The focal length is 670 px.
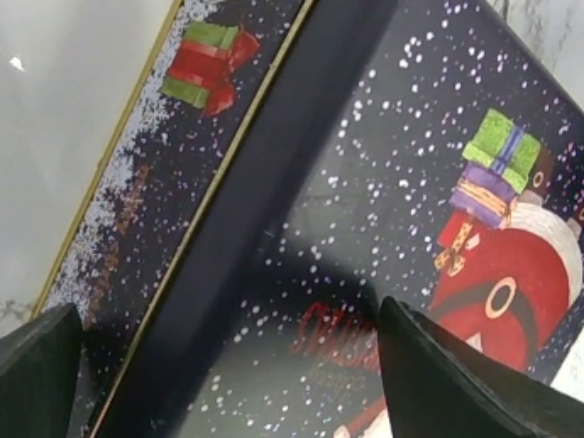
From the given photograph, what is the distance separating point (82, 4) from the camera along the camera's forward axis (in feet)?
0.479

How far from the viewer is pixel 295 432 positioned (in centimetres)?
15.1

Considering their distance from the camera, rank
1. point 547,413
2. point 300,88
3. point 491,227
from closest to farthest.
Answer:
point 547,413
point 300,88
point 491,227

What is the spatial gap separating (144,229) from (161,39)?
49 mm

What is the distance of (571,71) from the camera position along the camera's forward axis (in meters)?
0.290

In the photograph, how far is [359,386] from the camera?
160mm

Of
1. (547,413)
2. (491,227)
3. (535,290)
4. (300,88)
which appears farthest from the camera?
(535,290)

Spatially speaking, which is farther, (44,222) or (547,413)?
(44,222)

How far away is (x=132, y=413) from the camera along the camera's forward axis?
0.128m

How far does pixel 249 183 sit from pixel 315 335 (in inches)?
1.48

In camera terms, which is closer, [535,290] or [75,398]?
[75,398]

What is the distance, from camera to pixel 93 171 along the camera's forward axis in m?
0.163

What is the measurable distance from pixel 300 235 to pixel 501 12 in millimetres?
158

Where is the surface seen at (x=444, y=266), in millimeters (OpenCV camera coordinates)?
(36, 12, 164)

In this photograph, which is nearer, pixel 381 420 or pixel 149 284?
pixel 149 284

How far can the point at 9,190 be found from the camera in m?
0.151

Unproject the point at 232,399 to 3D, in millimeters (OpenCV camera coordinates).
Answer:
(-12, 37, 133)

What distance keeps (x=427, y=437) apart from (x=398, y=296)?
0.049 m

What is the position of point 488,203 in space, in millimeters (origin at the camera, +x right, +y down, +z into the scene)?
(47, -4, 165)

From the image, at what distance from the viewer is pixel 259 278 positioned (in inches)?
4.93

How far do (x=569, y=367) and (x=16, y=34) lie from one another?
0.387 metres

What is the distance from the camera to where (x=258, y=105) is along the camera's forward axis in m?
0.130
